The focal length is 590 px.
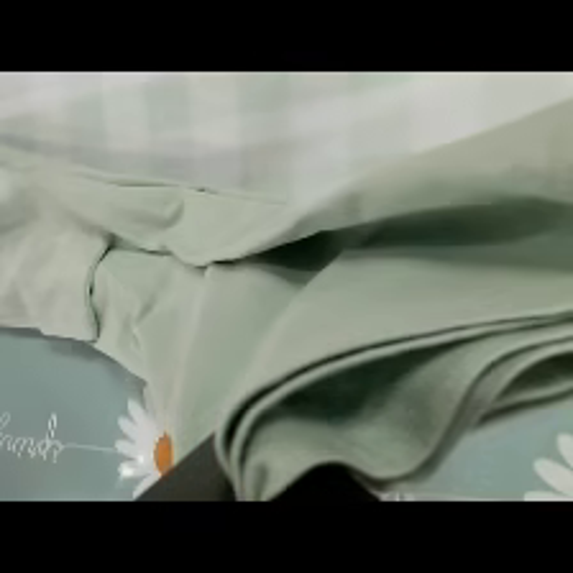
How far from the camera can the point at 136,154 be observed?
0.44 m

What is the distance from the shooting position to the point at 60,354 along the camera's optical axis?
50.0 centimetres

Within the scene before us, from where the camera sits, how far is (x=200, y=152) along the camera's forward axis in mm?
413

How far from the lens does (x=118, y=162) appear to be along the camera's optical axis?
0.45 m

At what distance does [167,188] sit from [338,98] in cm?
14.2

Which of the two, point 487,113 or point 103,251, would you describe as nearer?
point 487,113

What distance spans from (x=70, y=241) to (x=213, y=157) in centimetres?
14.9

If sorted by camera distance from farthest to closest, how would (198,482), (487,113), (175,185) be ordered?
(175,185) → (487,113) → (198,482)

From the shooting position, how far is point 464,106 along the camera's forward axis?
0.33 meters

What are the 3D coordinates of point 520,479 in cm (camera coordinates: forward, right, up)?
(33.6, 15.5, -9.1)

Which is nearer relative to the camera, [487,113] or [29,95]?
[487,113]

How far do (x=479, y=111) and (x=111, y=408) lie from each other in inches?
13.45

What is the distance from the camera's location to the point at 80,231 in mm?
477

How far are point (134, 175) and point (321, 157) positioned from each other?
0.497 ft

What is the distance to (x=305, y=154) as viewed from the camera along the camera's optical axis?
37.6 cm

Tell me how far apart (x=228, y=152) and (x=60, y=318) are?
0.649ft

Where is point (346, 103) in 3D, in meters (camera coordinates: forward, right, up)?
(0.358, 0.060, 0.132)

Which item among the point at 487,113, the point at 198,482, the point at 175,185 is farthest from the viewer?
the point at 175,185

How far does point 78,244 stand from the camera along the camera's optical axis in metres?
0.48

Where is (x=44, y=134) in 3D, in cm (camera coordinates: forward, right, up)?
(48.0, -16.6, 15.1)

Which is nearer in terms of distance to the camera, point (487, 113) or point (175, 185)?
point (487, 113)

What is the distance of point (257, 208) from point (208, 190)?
0.148 feet

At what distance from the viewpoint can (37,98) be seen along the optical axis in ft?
1.57
